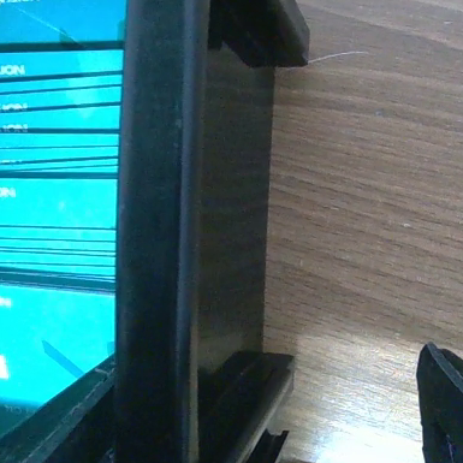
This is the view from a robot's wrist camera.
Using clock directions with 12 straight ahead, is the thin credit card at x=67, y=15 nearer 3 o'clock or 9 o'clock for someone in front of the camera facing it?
3 o'clock

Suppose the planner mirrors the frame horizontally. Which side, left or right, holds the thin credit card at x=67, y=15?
right

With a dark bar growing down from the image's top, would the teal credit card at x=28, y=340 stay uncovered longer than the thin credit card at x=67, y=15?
yes

